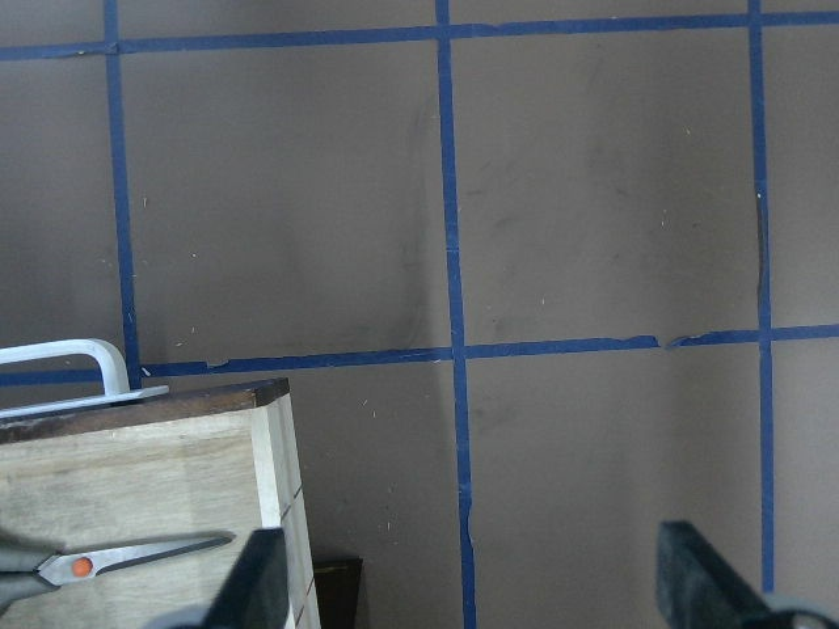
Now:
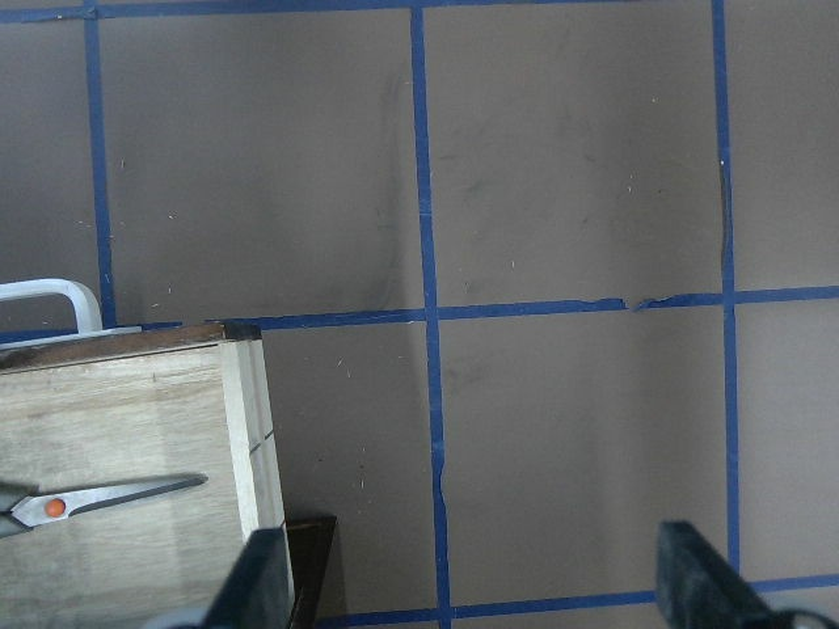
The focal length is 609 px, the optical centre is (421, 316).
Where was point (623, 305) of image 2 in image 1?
[655, 343]
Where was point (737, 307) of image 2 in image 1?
[774, 344]
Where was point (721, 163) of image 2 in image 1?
[758, 195]
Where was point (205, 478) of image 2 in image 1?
[233, 536]
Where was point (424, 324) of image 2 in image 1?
[451, 363]
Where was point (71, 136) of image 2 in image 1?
[93, 174]
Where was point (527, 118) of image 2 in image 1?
[557, 152]
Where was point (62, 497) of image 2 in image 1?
[89, 556]
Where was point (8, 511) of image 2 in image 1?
[34, 570]
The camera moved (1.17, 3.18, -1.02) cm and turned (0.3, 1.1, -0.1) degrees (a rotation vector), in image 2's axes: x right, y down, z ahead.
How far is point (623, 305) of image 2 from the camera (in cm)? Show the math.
Same point in image 1: (655, 343)
Lens distortion: small
Without the rotation = (655, 343) rotated by (-0.3, -1.1, 0.1) degrees = (642, 346)
Shift in y = 346 - 305 = 41 px
Pixels from centre = 346 - 316 = 30 px
Depth = (focal length * move down - pixels from centre * move ahead) / shift = (609 * 3.18 - 30 * (-1.02)) / 41 = (1936.62 - (-30.6)) / 41 = 1967.22 / 41 = 48.0 cm
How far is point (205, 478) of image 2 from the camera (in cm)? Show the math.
Same point in image 1: (233, 536)
Lens distortion: small
Without the rotation = (233, 536) rotated by (-0.3, -1.1, 0.1) degrees = (219, 541)
Shift in y = 541 - 478 = 63 px
Pixels from centre = 541 - 316 = 225 px
Depth = (focal length * move down - pixels from centre * move ahead) / shift = (609 * 3.18 - 225 * (-1.02)) / 63 = (1936.62 - (-229.5)) / 63 = 2166.12 / 63 = 34.4 cm
